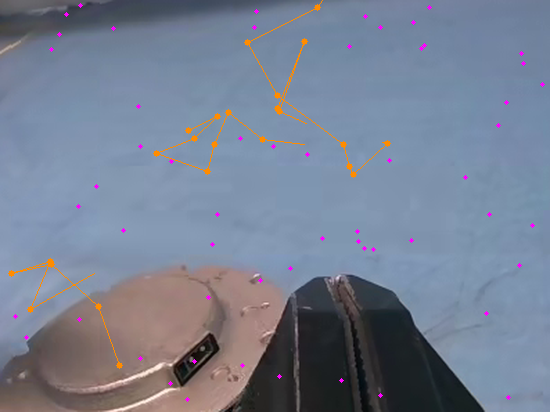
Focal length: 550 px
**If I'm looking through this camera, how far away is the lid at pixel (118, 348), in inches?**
6.4 inches.

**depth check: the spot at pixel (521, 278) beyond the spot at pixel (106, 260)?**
Nope.

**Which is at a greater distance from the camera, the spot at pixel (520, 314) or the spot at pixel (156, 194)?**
The spot at pixel (156, 194).

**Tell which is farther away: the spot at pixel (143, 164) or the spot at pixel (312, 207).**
The spot at pixel (143, 164).

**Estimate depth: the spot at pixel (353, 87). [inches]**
15.7 inches.

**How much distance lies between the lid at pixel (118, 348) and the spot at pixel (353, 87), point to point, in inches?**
11.4 inches.

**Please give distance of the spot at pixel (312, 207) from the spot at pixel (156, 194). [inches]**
4.3 inches.

